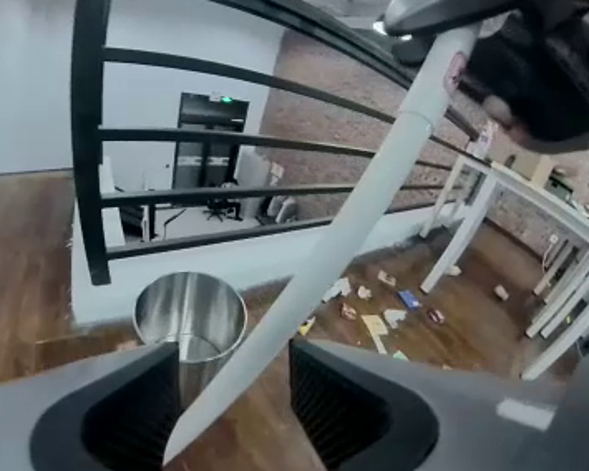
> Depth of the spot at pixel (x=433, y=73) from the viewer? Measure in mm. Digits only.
121
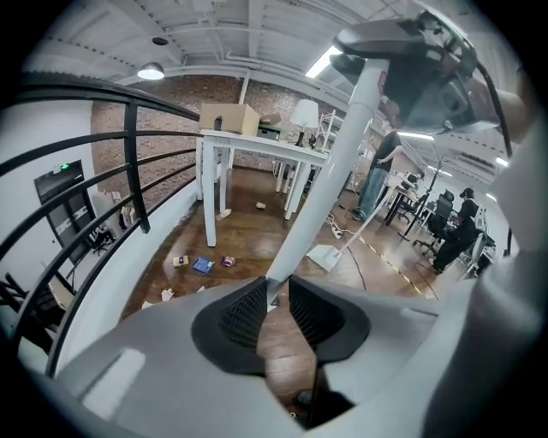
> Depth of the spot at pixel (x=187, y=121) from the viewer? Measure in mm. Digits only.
2498
